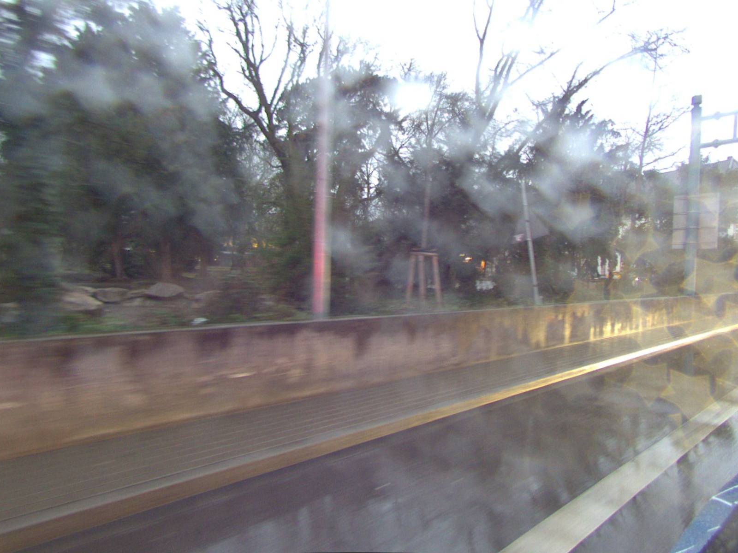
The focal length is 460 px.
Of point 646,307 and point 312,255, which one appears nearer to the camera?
point 312,255

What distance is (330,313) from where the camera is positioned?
890 cm

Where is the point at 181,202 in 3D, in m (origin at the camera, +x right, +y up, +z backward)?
(-7.74, 2.94, -18.78)

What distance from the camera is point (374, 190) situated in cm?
3402

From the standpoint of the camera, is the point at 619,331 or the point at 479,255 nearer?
the point at 619,331

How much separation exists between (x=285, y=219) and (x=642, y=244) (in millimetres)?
19463

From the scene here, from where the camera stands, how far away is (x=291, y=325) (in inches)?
248

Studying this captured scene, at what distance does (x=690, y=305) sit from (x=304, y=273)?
39.8 ft

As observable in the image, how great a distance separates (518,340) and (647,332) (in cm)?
593

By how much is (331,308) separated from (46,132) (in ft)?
18.2

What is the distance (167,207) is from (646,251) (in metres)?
21.1

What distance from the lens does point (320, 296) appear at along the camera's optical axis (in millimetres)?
9431

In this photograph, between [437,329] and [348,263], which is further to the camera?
[348,263]

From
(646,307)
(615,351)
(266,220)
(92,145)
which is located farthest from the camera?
(646,307)

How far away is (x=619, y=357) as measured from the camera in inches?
316

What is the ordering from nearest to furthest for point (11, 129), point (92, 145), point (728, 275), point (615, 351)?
point (11, 129), point (92, 145), point (615, 351), point (728, 275)

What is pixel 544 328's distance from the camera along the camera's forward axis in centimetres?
820

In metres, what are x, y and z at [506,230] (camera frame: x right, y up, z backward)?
(3.67, 1.18, -12.30)

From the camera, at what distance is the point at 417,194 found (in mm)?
13660

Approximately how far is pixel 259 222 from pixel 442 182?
19.3 feet

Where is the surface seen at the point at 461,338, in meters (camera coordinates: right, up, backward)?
(1.34, -0.86, -6.66)

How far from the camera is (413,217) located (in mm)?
14075

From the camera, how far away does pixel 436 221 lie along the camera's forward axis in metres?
13.5
